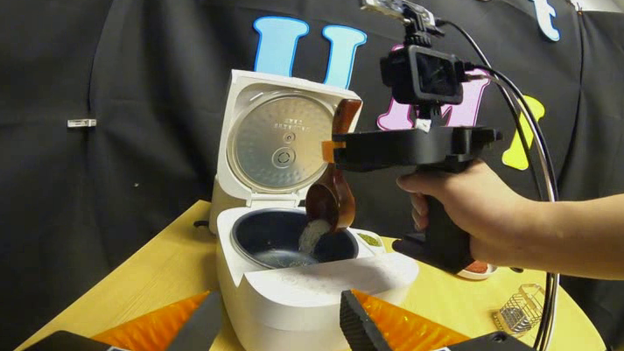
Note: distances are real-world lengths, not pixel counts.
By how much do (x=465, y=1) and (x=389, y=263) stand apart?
955mm

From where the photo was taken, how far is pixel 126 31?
61.9cm

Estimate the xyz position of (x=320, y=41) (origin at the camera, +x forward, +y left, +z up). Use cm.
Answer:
(70.8, -3.5, 42.7)

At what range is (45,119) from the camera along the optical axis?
0.490 metres

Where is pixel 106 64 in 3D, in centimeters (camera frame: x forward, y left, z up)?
(62.6, 62.2, 39.3)

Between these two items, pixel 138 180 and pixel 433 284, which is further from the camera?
pixel 138 180

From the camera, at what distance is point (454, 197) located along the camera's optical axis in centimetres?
19.1

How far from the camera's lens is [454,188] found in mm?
193

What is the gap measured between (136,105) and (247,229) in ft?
2.001

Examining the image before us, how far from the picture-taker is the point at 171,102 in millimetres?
722

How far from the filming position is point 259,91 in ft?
1.289

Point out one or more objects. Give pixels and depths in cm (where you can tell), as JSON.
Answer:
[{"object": "wooden spoon", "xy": [329, 200]}, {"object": "open rice cooker", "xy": [294, 284], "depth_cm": 25.8}]

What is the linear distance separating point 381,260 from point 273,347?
17.6 cm

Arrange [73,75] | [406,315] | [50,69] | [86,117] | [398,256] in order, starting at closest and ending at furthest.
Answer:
1. [406,315]
2. [398,256]
3. [50,69]
4. [73,75]
5. [86,117]

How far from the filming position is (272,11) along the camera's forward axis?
670 millimetres

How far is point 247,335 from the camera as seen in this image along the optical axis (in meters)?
0.268

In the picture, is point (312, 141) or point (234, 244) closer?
point (234, 244)

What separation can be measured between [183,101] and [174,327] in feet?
2.542
